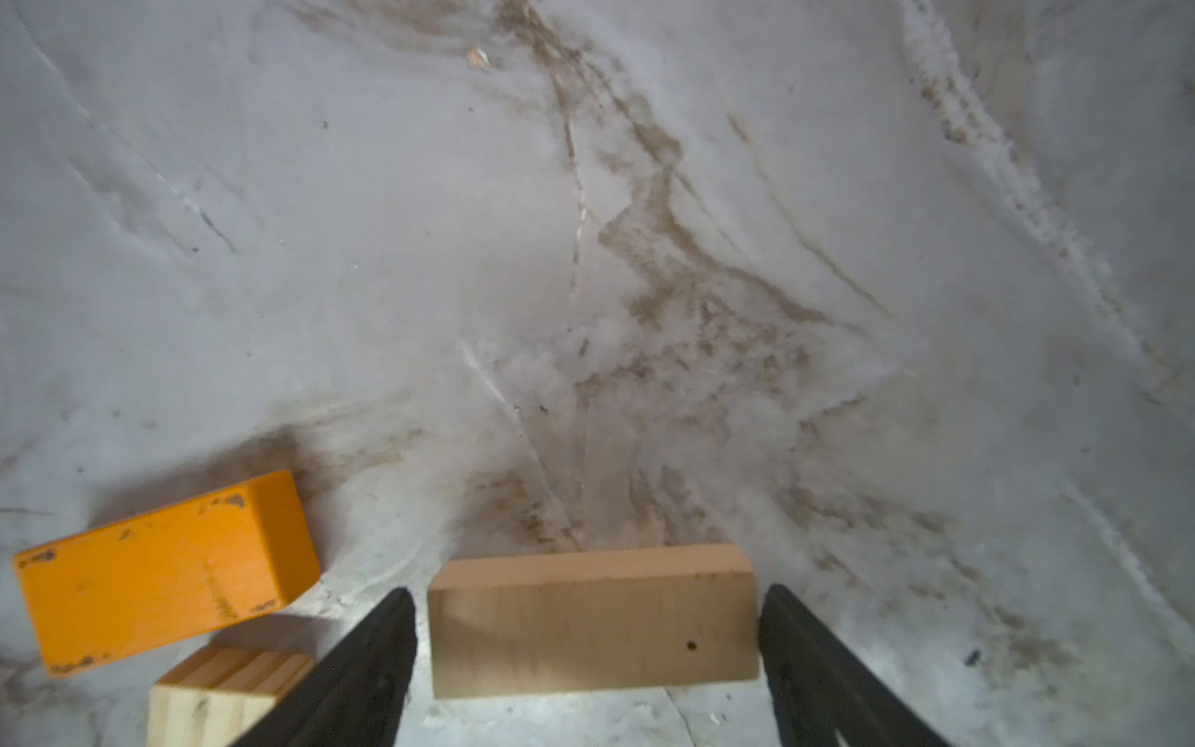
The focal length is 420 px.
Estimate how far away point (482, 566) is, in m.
0.103
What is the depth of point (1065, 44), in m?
0.105
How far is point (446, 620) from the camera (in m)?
0.094
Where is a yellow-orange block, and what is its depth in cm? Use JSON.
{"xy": [196, 566], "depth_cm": 9.5}
